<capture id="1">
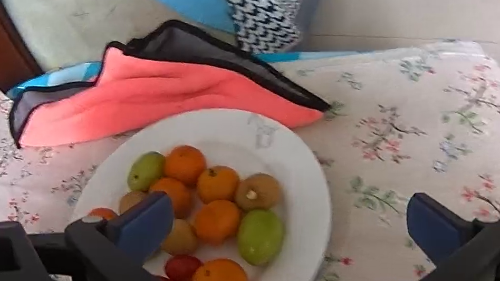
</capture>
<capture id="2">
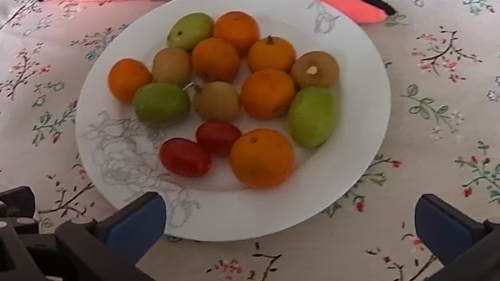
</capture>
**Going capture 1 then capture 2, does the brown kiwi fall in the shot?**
No.

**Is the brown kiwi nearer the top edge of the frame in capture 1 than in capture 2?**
No.

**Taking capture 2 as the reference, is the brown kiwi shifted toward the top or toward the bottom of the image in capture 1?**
Toward the bottom.

